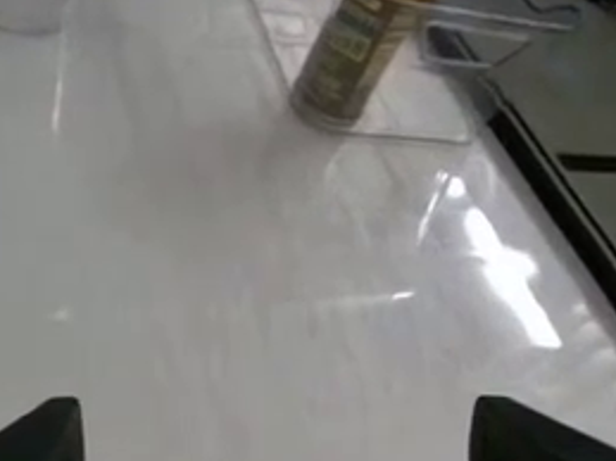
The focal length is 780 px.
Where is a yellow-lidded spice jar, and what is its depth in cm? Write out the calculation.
Position in the image: (372, 22)
Edges: (332, 15), (398, 46)
Size in pixels = √((398 - 332)² + (46 - 15)²) = 73 px
Physical size ≈ 4.4 cm
Depth = focal length · physical size / size in pixels = 780 · 4.4 / 73 = 47.0 cm
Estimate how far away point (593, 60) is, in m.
2.737
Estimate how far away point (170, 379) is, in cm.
36.0
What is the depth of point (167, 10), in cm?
54.5
